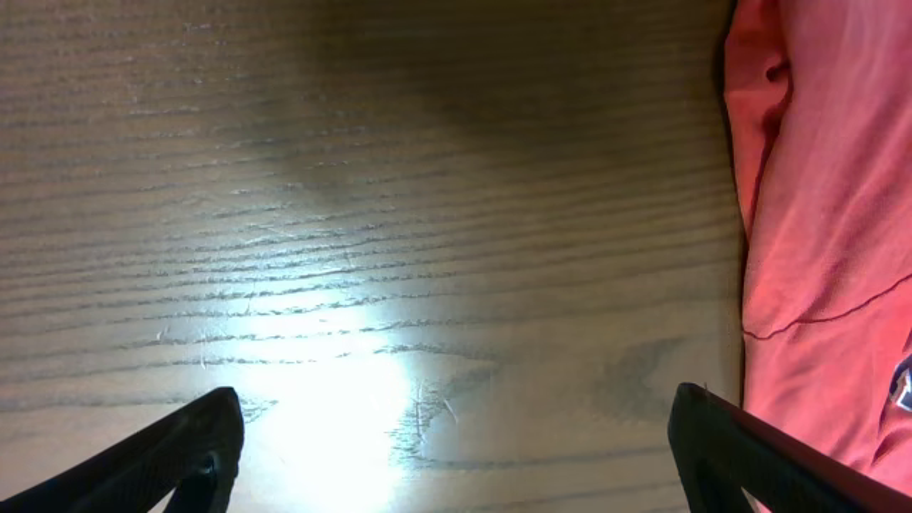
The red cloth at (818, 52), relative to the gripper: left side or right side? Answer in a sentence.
From the hand's current position, the red cloth is to the right.
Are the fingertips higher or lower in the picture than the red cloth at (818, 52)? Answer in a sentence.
In the picture, the fingertips appear lower than the red cloth at (818, 52).
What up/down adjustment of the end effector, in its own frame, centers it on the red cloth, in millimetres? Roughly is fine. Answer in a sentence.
In the end effector's frame, the red cloth's up/down displacement from the approach line is 69 millimetres up.
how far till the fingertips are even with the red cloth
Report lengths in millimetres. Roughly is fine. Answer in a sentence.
The forward distance from the fingertips along the gripper's axis to the red cloth is 82 millimetres.
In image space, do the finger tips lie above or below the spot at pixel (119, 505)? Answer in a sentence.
The finger tips appear above the spot at pixel (119, 505) in the picture.
